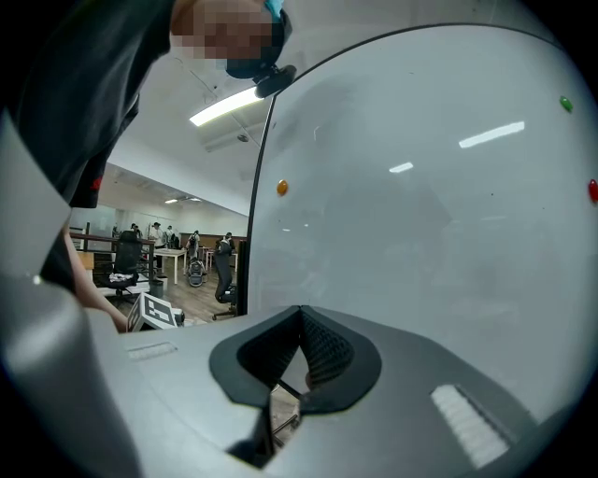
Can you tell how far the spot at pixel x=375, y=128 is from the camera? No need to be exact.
18 cm
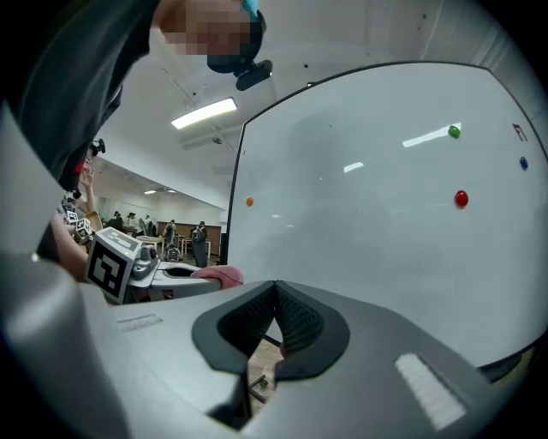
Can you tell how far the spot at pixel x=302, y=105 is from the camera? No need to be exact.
37 cm
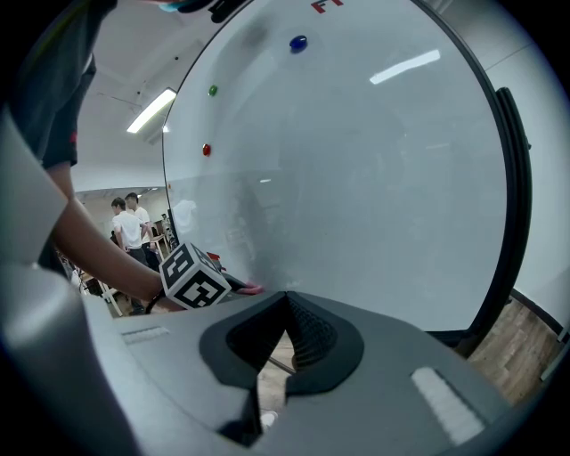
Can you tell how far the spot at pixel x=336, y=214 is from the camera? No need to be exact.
16 cm
